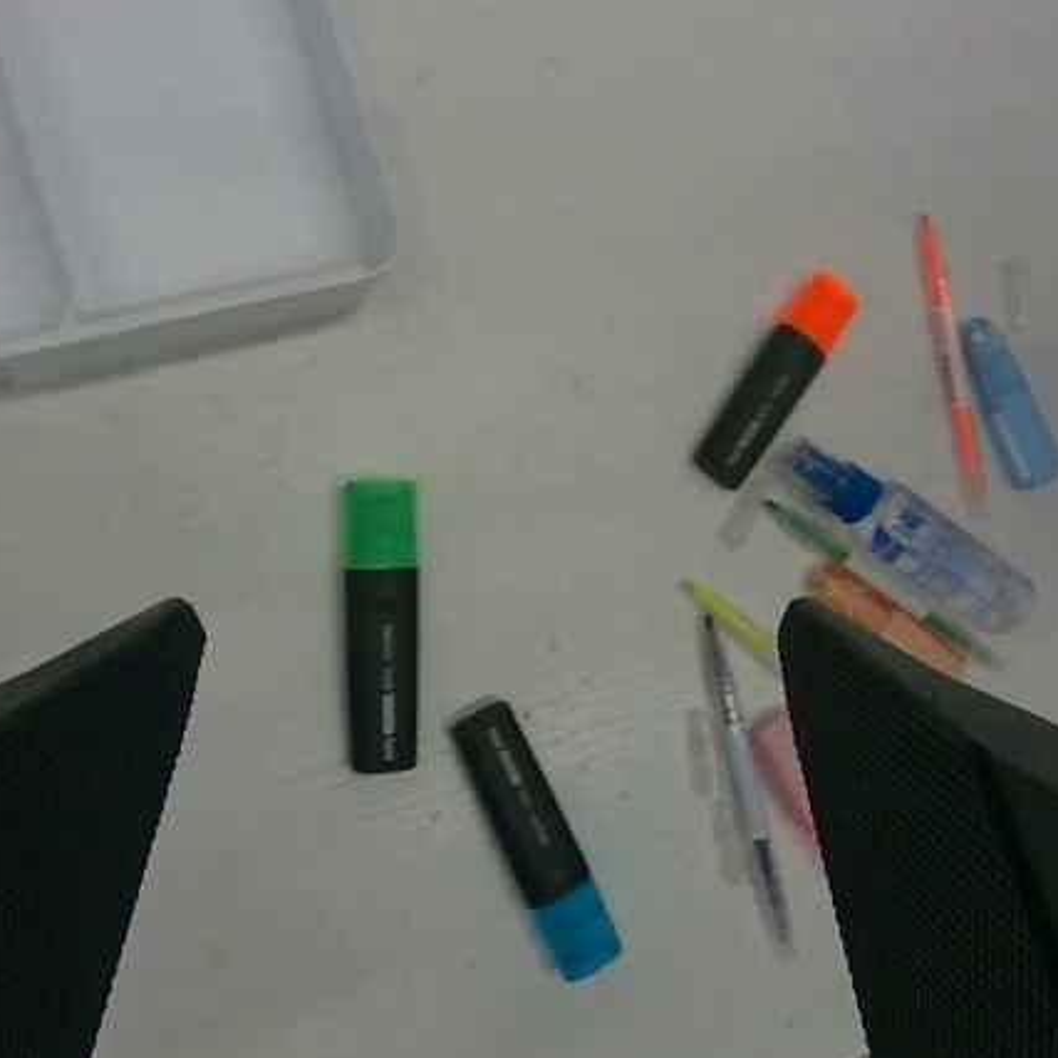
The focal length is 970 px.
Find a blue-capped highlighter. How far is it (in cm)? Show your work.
Location: (1019, 429)
Edges: (968, 320), (1043, 484)
Span in the image = √((1043 − 968)² + (484 − 320)²) = 180 px
True span ≈ 8.6 cm
Depth = focal length × true span / span in the image = 970 × 8.6 / 180 = 46.3 cm
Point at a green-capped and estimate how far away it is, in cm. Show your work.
Location: (380, 504)
Edges: (378, 478), (381, 567)
Span in the image = √((381 − 378)² + (567 − 478)²) = 89 px
True span ≈ 3.2 cm
Depth = focal length × true span / span in the image = 970 × 3.2 / 89 = 34.9 cm
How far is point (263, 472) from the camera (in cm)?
34.8
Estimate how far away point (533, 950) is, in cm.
36.4
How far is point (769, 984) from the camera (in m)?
0.40
